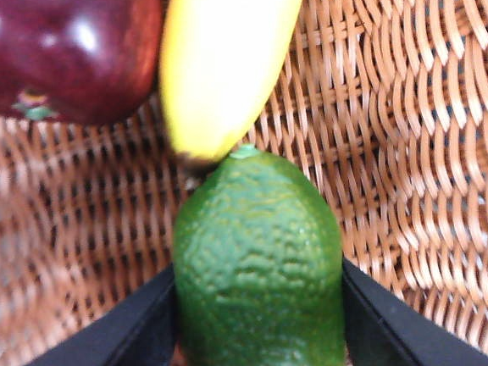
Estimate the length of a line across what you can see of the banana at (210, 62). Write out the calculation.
Actual size ≈ 3.7 cm
Opposite edges: (161, 52), (278, 77)
Size in pixels = sqrt((278 - 161)^2 + (77 - 52)^2) = 120 px
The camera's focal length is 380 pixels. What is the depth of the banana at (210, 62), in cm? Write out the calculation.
Depth = focal length * actual size / size in pixels = 380 * 3.7 / 120 = 11.7 cm
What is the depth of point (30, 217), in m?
0.15
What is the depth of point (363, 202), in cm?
16.0
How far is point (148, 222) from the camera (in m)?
0.15
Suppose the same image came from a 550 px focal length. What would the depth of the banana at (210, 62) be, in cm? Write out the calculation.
Depth = focal length * actual size / size in pixels = 550 * 3.7 / 120 = 17.0 cm
